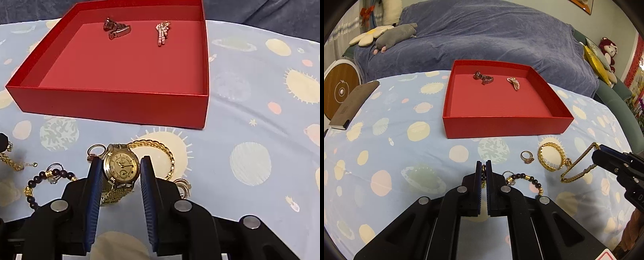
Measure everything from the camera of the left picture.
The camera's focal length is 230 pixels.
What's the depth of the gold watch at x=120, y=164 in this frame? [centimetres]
11.9 cm
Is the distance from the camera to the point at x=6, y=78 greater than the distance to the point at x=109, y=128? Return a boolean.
true
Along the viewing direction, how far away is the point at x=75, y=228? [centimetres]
6.8 cm
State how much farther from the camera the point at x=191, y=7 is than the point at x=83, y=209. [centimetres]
27.5 cm
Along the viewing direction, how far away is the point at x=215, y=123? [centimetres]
24.7 cm
